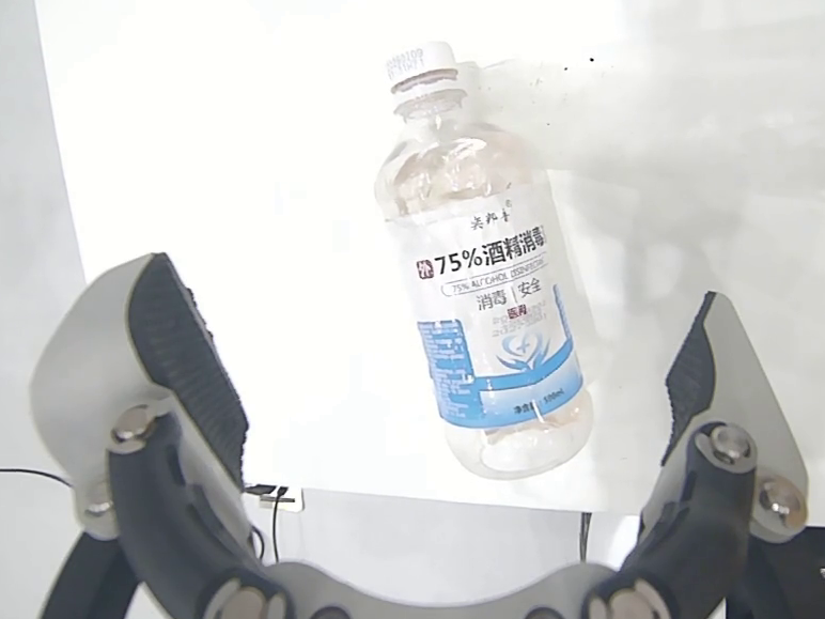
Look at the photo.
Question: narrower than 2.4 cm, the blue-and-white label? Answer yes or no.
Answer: No.

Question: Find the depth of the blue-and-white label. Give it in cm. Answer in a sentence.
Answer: The blue-and-white label sits about 18.9 cm away.

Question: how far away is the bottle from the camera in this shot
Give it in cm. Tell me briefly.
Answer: About 18.5 cm.

